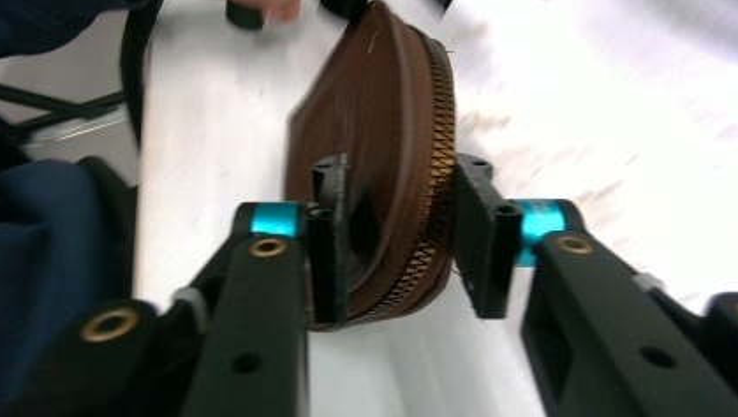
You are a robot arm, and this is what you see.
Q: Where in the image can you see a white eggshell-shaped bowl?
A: I can't see the white eggshell-shaped bowl here.
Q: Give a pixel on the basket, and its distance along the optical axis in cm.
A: I can't tell, because I don't see any basket.
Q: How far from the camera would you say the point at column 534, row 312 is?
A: 7.5 cm
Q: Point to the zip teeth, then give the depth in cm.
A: column 439, row 173, 9.9 cm
